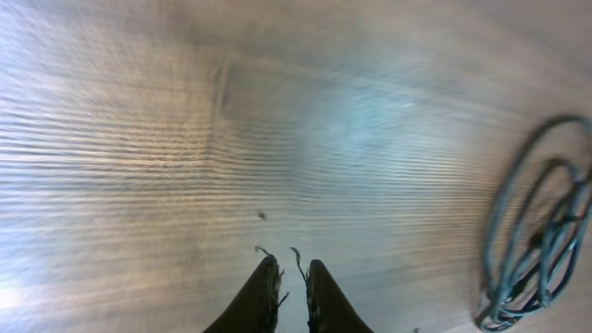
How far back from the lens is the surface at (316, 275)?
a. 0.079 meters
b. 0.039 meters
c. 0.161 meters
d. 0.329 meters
a.
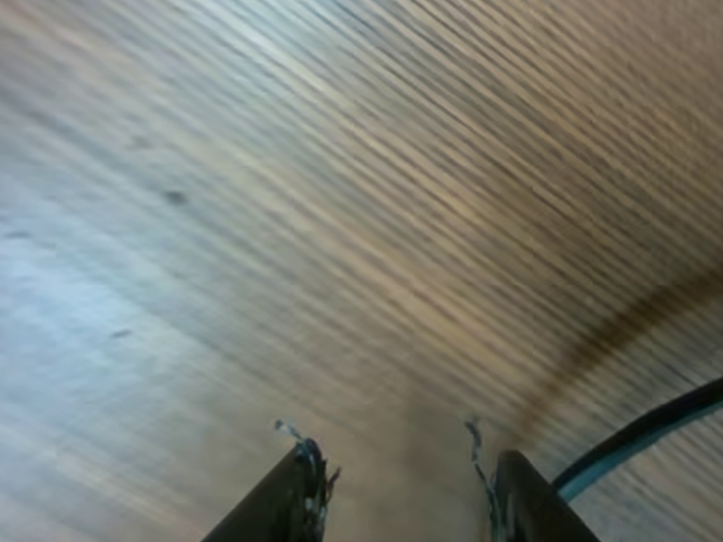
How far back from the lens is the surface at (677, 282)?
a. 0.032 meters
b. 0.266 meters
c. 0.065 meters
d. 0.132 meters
d.
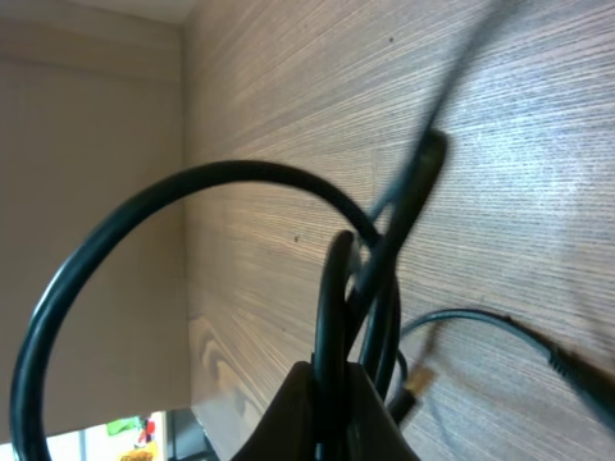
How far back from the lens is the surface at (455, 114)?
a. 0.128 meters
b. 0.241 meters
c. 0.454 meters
b.
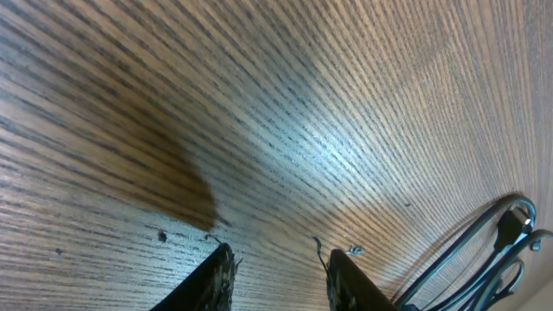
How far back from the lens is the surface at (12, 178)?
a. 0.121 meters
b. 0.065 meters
b.
